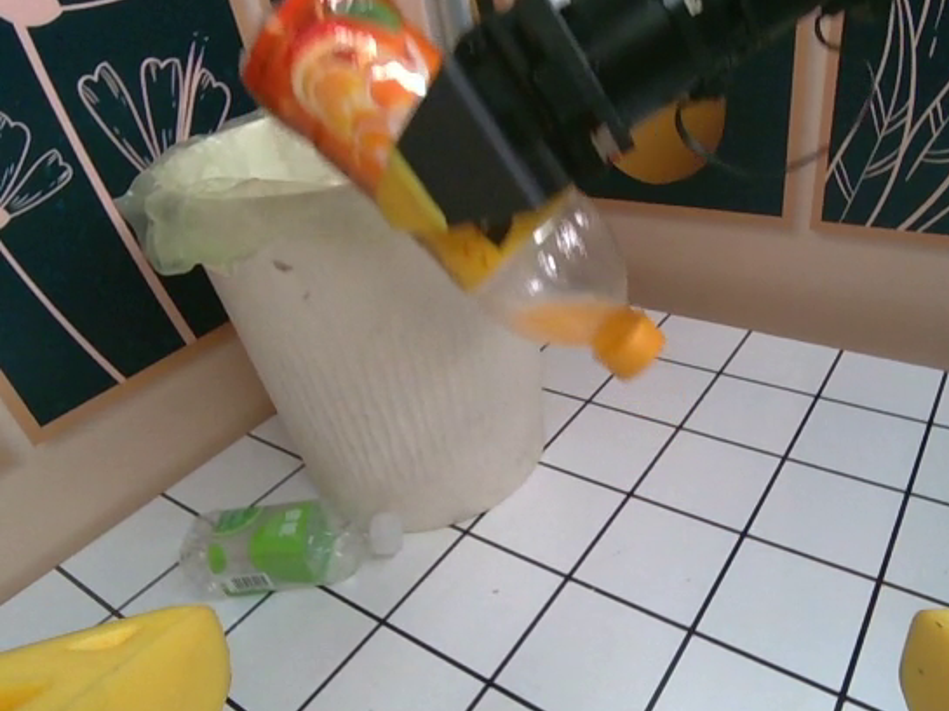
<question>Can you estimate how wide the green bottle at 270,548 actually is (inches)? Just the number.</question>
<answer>2.6</answer>
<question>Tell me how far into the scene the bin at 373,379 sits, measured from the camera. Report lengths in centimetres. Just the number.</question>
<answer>47.4</answer>
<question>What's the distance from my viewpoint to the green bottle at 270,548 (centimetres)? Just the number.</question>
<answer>50.9</answer>
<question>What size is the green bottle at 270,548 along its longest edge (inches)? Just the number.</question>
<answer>6.0</answer>
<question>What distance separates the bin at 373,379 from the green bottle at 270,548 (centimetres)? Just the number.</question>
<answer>15.5</answer>
